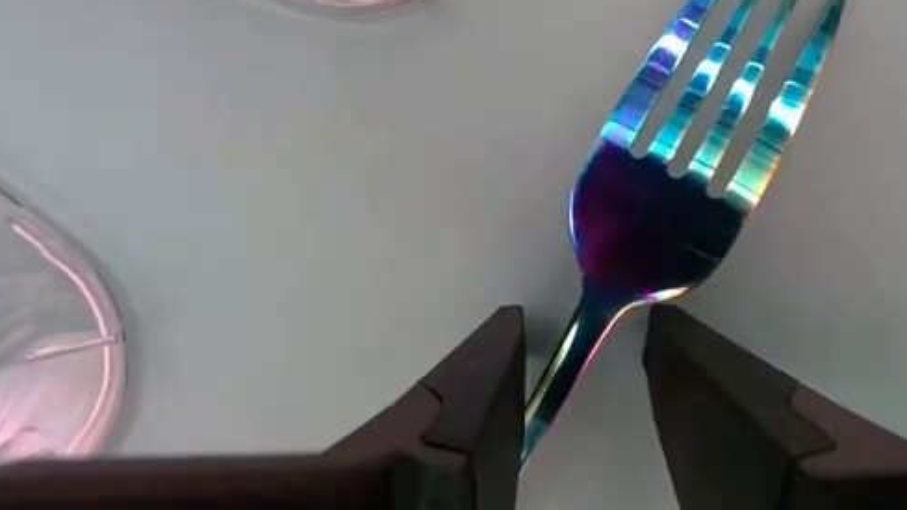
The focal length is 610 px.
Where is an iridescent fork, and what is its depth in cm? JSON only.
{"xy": [651, 229], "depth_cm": 9.9}
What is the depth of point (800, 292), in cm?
10.5
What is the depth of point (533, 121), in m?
0.111
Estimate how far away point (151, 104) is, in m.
0.123
